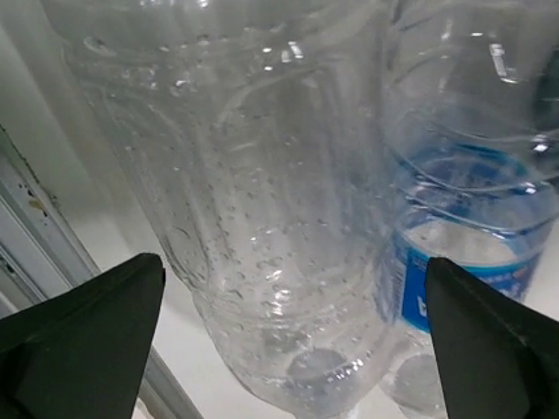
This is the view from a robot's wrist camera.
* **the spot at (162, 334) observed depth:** 8.3 inches.
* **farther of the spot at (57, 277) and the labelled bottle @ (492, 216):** The spot at (57, 277).
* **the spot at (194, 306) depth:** 8.1 inches.
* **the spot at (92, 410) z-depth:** 4.1 inches.
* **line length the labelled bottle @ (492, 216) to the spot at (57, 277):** 5.5 inches.
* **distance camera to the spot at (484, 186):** 5.8 inches.
